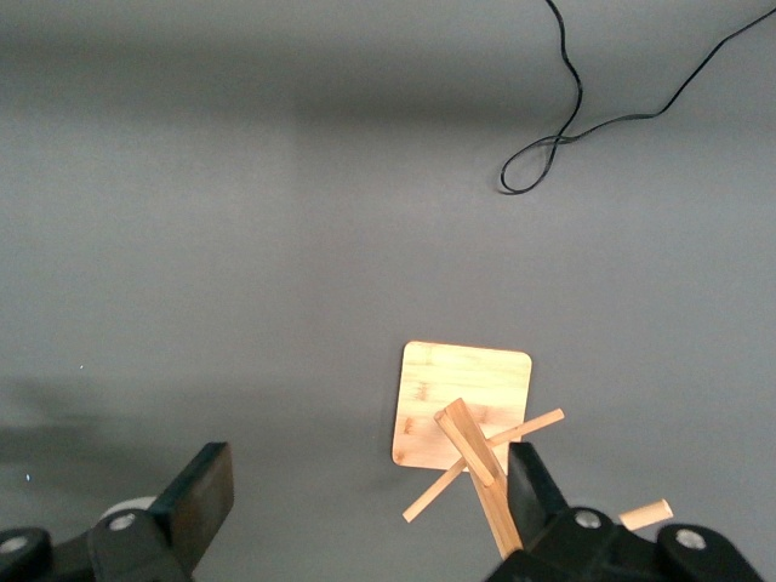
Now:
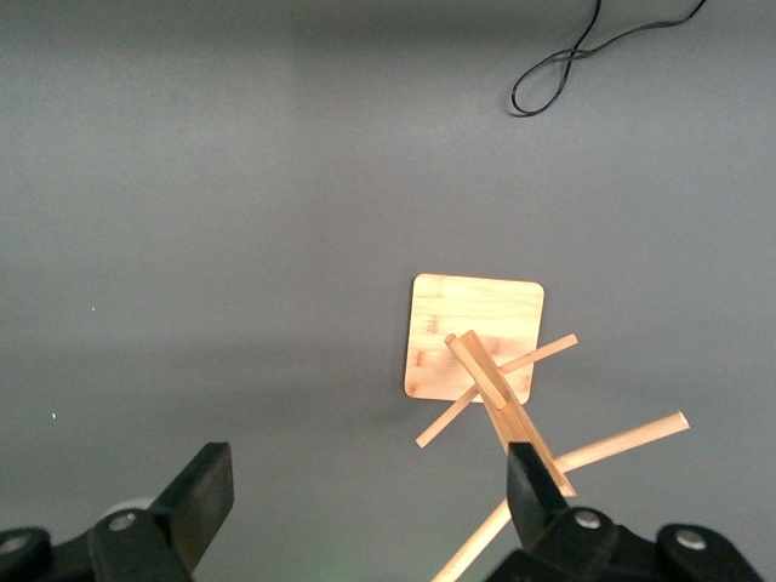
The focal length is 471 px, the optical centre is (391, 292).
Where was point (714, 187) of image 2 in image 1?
[693, 265]
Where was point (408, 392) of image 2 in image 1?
[395, 459]
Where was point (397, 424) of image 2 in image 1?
[383, 493]
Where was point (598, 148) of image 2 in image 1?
[582, 225]
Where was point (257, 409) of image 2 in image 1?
[241, 474]
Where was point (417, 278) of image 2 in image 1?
[407, 345]
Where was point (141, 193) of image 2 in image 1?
[140, 254]
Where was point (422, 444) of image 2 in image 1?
[410, 517]
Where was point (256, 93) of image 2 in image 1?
[258, 165]
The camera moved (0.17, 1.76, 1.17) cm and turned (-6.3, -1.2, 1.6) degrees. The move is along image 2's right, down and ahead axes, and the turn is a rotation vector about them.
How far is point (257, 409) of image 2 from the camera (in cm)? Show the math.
In image 1: (241, 474)
Lens distortion: small
With the camera's turn undone = (241, 474) rotated by (6.3, 1.2, -1.6) degrees = (261, 420)
Parallax in y = 420 − 409 = 11 px
Pixels from centre = 420 − 292 = 128 px
Depth = (focal length × move down − pixels from centre × move ahead) ÷ parallax = (471 × 1.76 − 128 × 1.17) ÷ 11 = (828.96 − 149.76) ÷ 11 = 679.2 ÷ 11 = 61.7 cm
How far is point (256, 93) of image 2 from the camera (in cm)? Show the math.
In image 1: (258, 165)
Lens distortion: small
With the camera's turn undone = (258, 165) rotated by (6.3, 1.2, -1.6) degrees = (260, 112)
Parallax in y = 112 − 93 = 19 px
Pixels from centre = 112 − 292 = -180 px
Depth = (focal length × move down − pixels from centre × move ahead) ÷ parallax = (471 × 1.76 − (-180) × 1.17) ÷ 19 = (828.96 − (-210.6)) ÷ 19 = 1039.56 ÷ 19 = 54.7 cm
